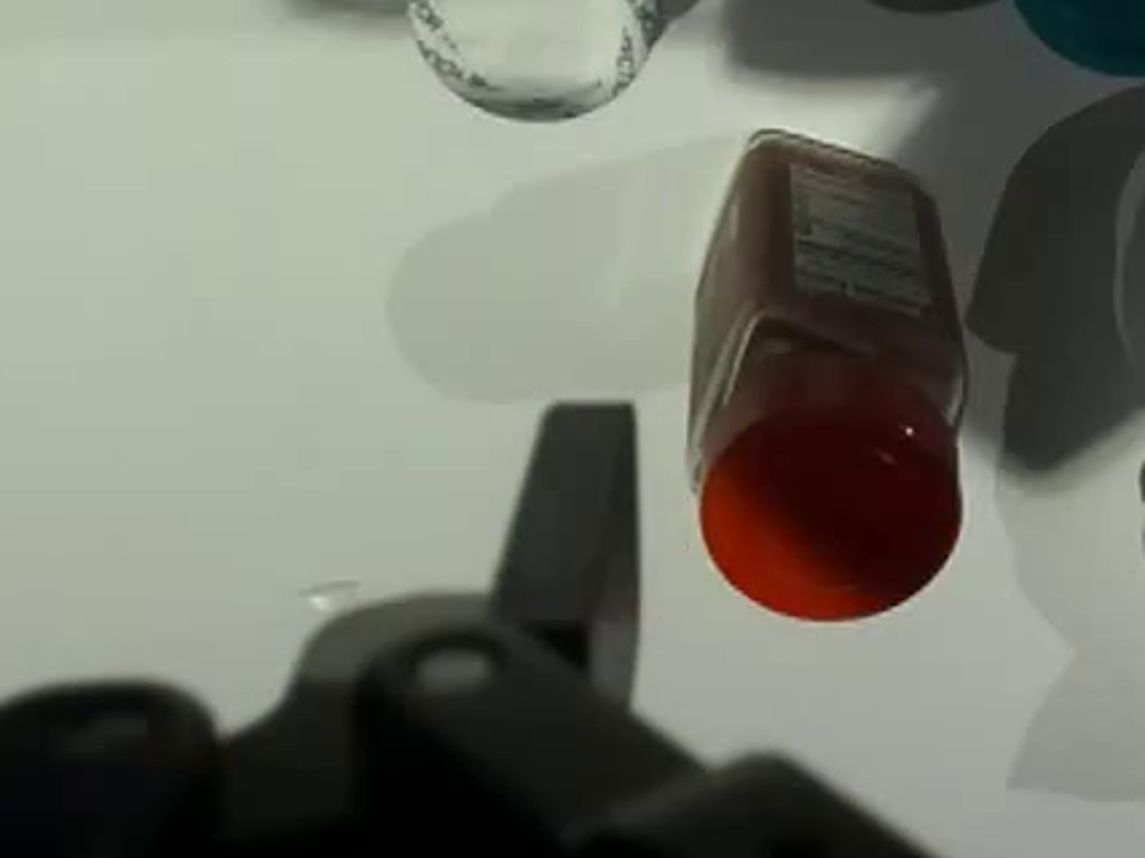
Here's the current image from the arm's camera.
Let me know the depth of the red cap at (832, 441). 301 mm
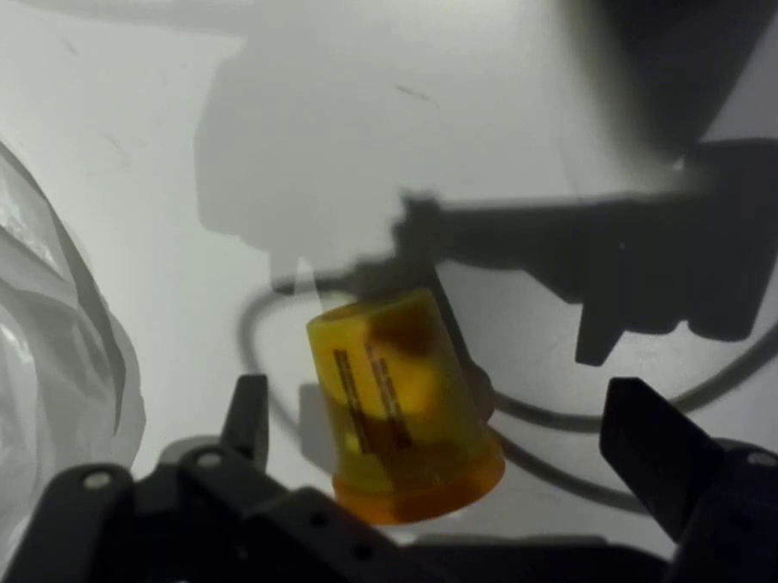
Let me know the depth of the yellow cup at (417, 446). 165 mm
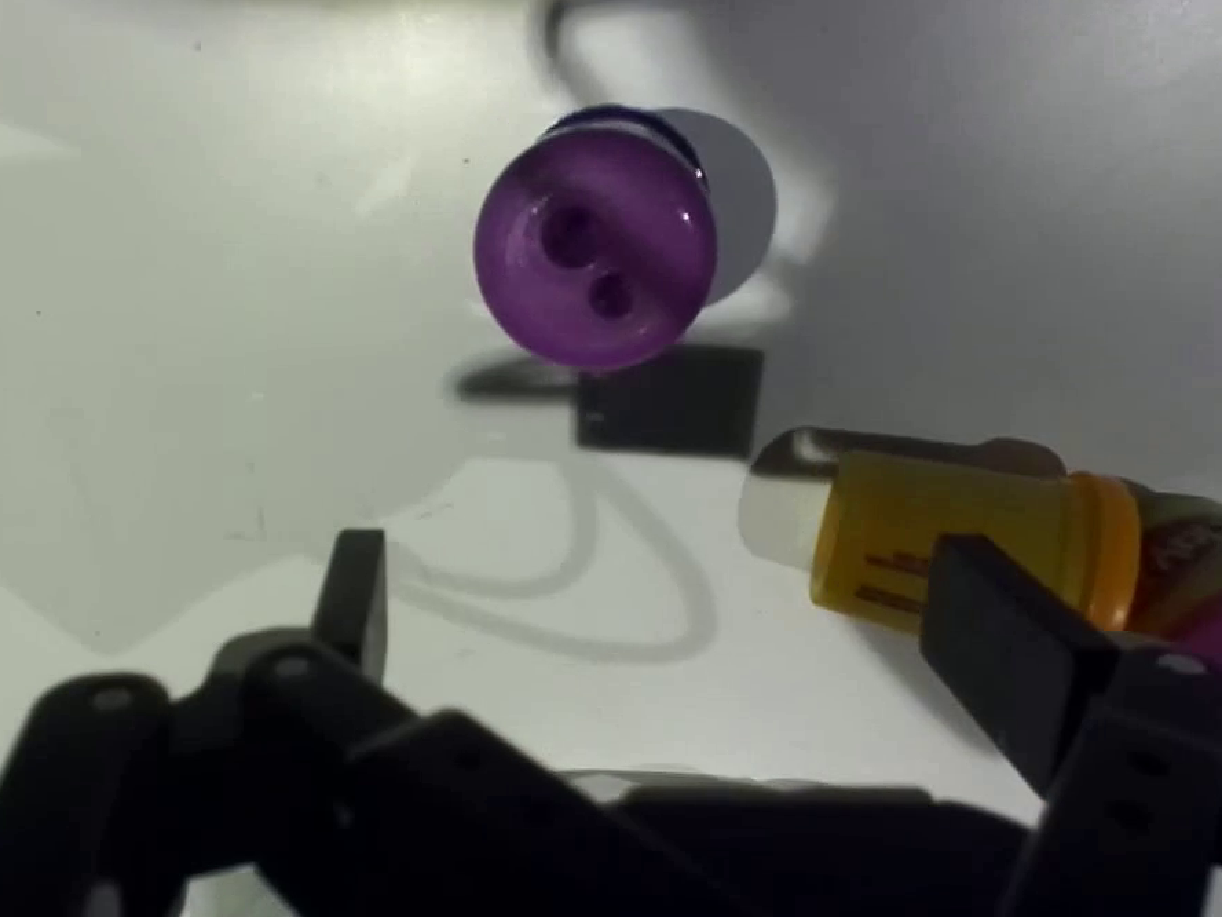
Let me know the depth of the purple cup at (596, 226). 181 mm
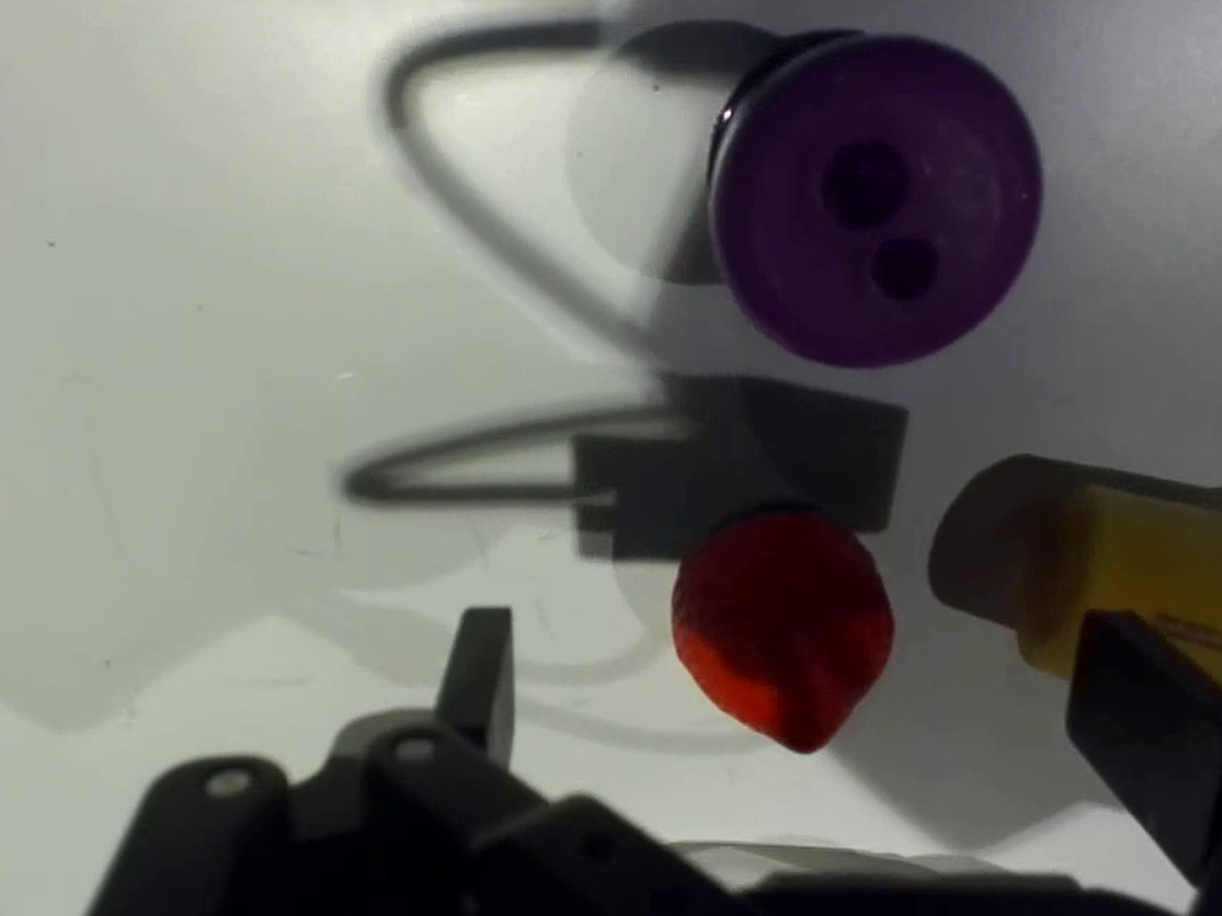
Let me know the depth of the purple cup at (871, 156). 141 mm
